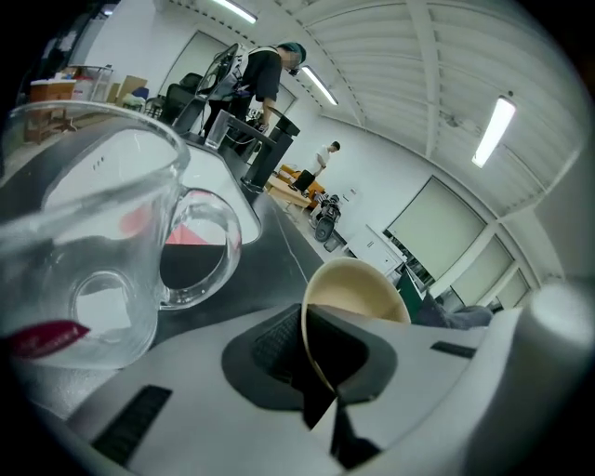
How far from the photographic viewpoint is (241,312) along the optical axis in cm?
10.3

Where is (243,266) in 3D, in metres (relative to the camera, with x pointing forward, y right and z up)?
(0.143, -0.061, -0.032)

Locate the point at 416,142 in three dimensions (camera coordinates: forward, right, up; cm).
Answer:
(220.1, 258.5, 207.2)

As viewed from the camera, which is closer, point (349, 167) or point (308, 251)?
point (308, 251)

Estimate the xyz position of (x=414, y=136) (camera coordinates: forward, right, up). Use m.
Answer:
(2.098, 2.436, 2.139)

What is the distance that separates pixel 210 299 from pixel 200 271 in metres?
0.029

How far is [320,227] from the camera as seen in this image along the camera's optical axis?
8.357 ft

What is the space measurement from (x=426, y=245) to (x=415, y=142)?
227.7 centimetres

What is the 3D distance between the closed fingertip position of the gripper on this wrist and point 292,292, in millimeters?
49

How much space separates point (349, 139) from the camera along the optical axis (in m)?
3.397

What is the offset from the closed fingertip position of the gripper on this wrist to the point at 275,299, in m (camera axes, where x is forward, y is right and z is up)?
(0.023, -0.032, -0.010)

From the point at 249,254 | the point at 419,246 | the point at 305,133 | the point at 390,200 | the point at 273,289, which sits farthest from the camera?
the point at 305,133

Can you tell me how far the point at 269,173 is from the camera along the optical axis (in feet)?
1.080

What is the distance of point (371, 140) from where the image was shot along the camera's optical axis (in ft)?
9.928

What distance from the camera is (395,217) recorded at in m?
2.742

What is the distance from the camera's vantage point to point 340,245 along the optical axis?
119.37 inches

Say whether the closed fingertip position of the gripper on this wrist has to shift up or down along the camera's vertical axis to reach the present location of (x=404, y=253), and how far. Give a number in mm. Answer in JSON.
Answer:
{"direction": "down", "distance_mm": 312}

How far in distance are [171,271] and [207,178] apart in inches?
9.33

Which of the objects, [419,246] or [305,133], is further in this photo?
[305,133]

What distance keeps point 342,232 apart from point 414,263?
5.918 feet

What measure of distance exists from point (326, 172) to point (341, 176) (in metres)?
0.493

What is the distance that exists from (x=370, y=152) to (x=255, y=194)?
12.918 feet

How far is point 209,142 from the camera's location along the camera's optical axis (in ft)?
1.271

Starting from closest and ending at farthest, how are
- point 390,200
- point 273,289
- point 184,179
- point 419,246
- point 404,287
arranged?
point 273,289
point 184,179
point 404,287
point 419,246
point 390,200

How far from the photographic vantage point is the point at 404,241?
8.650ft

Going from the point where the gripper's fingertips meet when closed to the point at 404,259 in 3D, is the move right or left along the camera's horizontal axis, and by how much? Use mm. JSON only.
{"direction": "right", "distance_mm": 1943}

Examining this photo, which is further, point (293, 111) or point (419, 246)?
point (293, 111)
